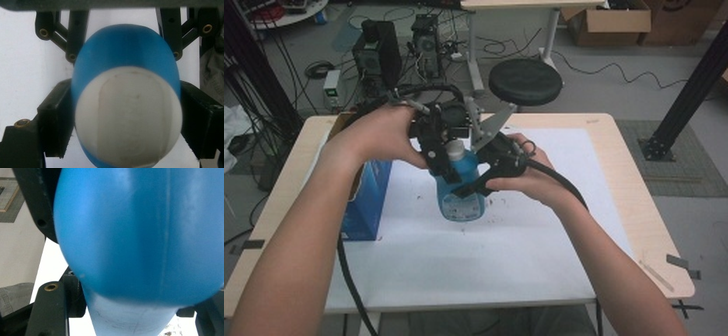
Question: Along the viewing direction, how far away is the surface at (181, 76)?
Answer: approximately 328 millimetres

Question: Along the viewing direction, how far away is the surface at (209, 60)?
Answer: approximately 485 millimetres

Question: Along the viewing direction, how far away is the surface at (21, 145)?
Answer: approximately 69 millimetres

